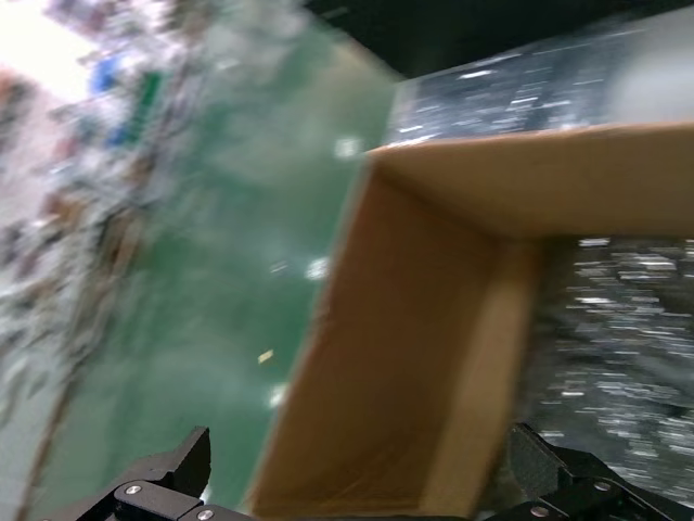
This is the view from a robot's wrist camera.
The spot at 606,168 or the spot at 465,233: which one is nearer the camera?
The spot at 606,168.
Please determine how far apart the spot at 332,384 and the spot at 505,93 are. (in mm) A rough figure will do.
313 millimetres.
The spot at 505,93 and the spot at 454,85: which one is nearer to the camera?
The spot at 505,93.
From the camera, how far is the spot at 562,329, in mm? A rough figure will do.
271 millimetres.
